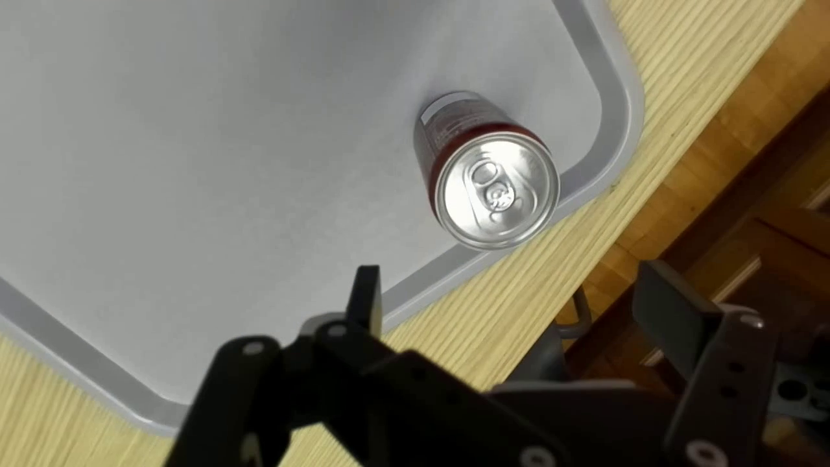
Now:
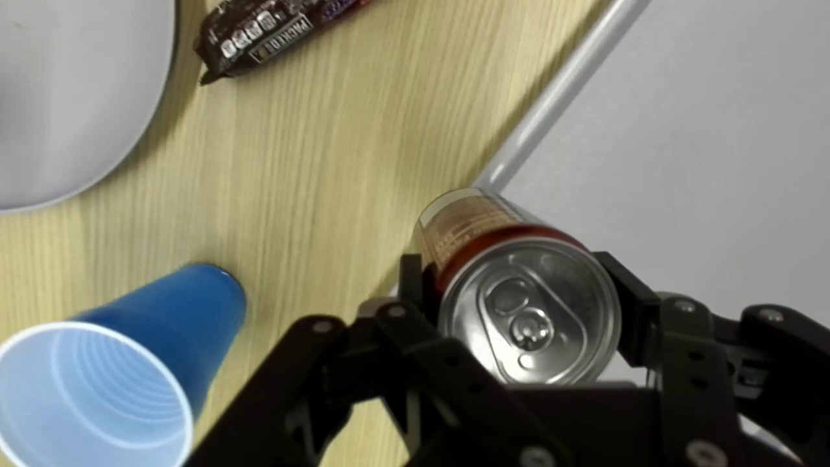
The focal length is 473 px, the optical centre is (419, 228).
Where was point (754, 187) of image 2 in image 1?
[314, 80]
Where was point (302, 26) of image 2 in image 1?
out of view
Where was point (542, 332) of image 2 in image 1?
moved
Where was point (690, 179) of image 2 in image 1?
[245, 47]
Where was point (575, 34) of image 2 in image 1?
out of view
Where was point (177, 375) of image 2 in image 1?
out of view
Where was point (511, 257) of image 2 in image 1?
moved
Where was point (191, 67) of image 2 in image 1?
out of view
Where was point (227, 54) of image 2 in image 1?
out of view
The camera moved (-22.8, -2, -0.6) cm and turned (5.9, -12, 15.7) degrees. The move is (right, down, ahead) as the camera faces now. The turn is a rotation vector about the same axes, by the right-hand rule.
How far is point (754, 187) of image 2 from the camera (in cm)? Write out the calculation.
Match in image 1: (314, 80)
Lens distortion: small
With the camera's turn undone = (314, 80) rotated by (-5.9, 12, -15.7) degrees = (387, 154)
Shift in x = 387 - 754 = -367 px
Pixels from centre = 387 - 419 = -32 px
Depth = (focal length * move right - pixels from centre * move ahead) / shift = (473 * (-22.8) - (-32) * (-0.6)) / (-367) = (-10784.4 - 19.2) / (-367) = -10803.6 / (-367) = 29.4 cm
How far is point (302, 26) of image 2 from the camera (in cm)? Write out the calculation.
Match in image 1: out of view, so can't triangulate
Estimated depth ~ 25.3 cm
